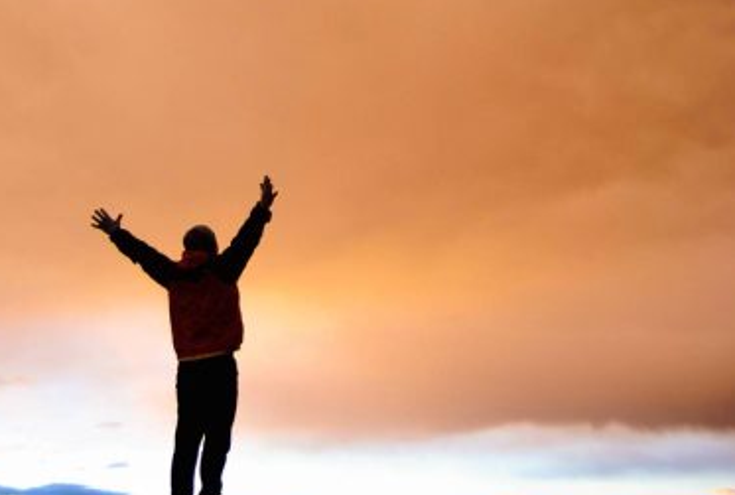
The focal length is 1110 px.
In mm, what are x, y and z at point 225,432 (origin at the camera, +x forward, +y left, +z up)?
(13771, 1719, -2255)

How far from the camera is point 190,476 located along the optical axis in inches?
545

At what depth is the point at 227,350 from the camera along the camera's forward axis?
13720 mm

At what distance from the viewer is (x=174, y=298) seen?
1394cm

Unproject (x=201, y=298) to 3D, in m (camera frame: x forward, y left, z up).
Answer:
(13.74, 2.01, -0.62)

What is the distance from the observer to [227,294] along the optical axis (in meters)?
13.8

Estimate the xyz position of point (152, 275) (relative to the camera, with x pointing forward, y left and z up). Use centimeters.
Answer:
(1402, 265, -34)

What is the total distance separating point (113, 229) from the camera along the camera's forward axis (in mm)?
14132

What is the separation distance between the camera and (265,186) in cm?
1418

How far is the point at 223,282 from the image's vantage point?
13830mm

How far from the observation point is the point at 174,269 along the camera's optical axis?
13928 mm

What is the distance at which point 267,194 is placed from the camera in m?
14.2
